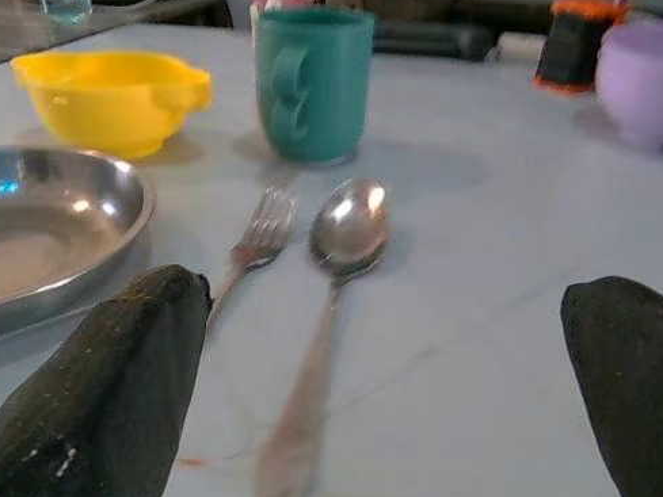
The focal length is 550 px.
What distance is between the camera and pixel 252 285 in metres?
0.263

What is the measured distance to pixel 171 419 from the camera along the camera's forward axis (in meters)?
0.081

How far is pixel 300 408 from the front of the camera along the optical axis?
20.0 centimetres

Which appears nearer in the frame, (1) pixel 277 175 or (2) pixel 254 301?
(2) pixel 254 301

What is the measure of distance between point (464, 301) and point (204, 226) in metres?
0.145

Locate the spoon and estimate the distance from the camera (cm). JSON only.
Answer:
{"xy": [324, 332], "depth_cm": 23.7}

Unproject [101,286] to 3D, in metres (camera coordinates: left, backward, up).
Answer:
(0.100, -0.239, -0.016)

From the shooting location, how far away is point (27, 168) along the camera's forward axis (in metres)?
0.310

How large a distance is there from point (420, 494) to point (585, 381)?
0.321ft

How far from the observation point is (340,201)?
0.940 feet

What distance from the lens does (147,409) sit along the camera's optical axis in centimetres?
7.1

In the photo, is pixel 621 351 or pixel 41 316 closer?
pixel 621 351

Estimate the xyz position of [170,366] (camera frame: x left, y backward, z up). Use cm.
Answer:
(2.4, -8.0, -1.7)

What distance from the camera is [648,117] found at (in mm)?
429

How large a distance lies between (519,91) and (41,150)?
0.452m

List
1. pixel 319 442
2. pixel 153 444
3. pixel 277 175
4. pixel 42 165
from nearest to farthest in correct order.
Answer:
pixel 153 444 → pixel 319 442 → pixel 42 165 → pixel 277 175

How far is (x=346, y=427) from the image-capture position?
0.194 m

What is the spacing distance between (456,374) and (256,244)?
0.123m
